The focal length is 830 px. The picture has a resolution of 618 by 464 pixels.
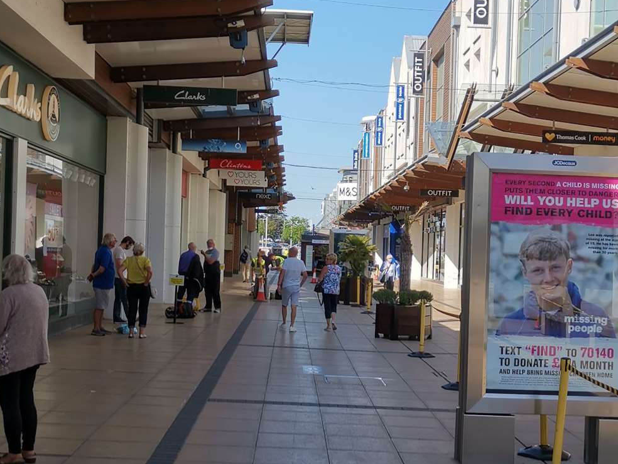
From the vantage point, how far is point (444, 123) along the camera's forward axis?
95.1 ft

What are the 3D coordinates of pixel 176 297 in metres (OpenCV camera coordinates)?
(-2.85, 1.40, 17.98)

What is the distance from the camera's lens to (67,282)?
1494 cm

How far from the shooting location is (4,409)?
5896mm

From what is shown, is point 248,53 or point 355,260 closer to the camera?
point 248,53

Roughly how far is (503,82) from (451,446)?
2426 cm

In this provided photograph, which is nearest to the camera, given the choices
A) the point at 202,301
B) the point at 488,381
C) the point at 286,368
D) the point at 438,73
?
the point at 488,381

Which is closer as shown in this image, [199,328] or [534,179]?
[534,179]

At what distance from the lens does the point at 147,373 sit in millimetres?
10434

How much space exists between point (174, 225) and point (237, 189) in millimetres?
20288

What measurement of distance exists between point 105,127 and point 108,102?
57.4 inches

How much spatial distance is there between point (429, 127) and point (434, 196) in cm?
277

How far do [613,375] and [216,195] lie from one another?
30574 millimetres

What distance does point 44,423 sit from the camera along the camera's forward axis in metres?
7.43

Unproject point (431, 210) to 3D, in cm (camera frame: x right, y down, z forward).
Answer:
(671, -119, 4565)

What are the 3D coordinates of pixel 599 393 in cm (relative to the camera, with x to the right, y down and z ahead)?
(232, 129, 654)

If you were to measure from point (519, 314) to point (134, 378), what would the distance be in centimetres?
520

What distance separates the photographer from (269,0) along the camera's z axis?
37.5 ft

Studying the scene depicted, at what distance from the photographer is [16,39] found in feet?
35.4

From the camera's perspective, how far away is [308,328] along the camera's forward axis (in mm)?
17466

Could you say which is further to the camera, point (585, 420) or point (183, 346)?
point (183, 346)

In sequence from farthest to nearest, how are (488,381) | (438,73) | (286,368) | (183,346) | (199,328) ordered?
(438,73) → (199,328) → (183,346) → (286,368) → (488,381)

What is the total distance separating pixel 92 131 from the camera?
15.8 metres
